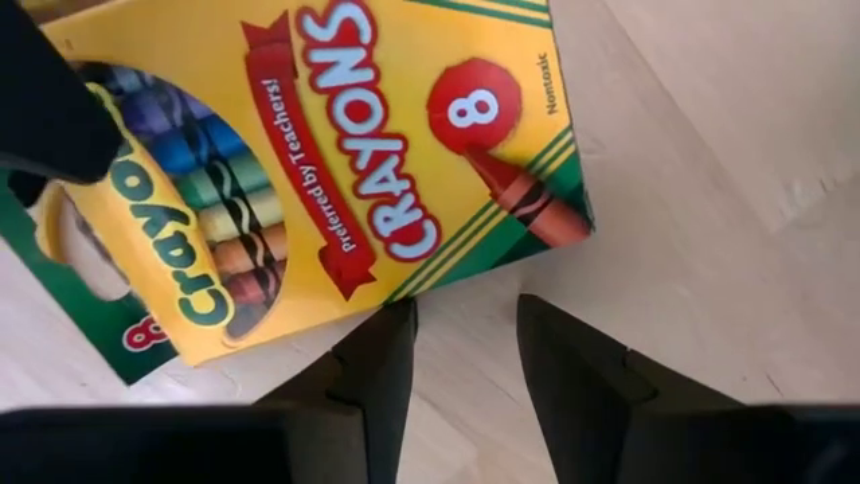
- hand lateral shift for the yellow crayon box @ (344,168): 2.6 cm to the left
